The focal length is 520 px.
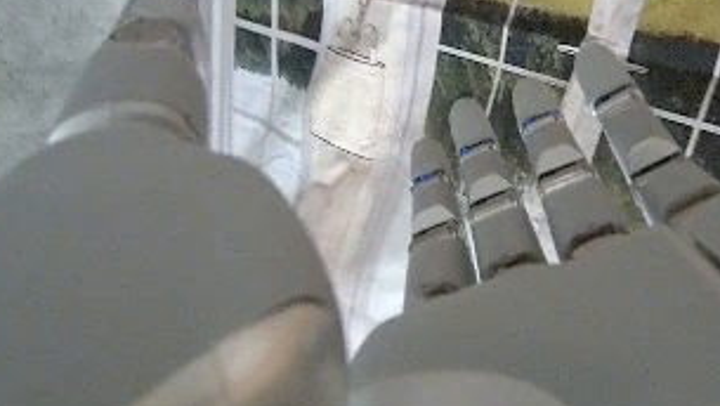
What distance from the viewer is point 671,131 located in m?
0.38

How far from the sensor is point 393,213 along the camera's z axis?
23.17 inches

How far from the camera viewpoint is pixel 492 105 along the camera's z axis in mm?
498

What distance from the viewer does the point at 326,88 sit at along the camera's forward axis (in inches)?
25.60

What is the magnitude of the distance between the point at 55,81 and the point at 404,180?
65.5 cm

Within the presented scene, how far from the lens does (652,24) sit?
0.39 meters

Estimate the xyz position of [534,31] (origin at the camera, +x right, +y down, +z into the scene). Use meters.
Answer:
(0.164, -0.147, 0.459)

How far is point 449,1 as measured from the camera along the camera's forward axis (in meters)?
0.51

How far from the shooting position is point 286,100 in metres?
0.72

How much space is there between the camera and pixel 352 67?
2.004 feet

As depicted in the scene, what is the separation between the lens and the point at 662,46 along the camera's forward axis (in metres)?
0.38

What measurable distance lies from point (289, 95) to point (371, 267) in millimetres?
251

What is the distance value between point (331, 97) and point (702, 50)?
41.2 cm

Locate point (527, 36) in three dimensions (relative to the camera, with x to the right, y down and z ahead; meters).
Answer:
(0.158, -0.144, 0.464)

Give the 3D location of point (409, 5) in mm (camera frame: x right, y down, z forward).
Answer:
(54, -194, 543)
